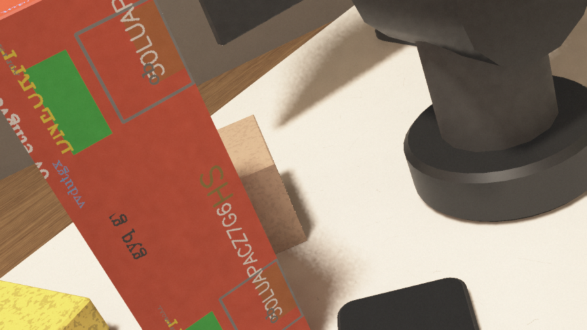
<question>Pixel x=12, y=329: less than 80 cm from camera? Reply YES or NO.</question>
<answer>YES</answer>
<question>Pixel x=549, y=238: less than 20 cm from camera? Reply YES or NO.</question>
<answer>NO</answer>
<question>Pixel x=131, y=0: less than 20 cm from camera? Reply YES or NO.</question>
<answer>NO</answer>
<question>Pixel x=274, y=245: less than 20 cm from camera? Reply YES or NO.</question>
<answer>NO</answer>
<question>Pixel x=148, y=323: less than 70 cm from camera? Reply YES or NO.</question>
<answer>YES</answer>
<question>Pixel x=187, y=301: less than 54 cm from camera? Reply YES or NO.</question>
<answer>YES</answer>
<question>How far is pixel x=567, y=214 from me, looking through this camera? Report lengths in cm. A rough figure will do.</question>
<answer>The camera is 37 cm from pixel x=567, y=214.</answer>
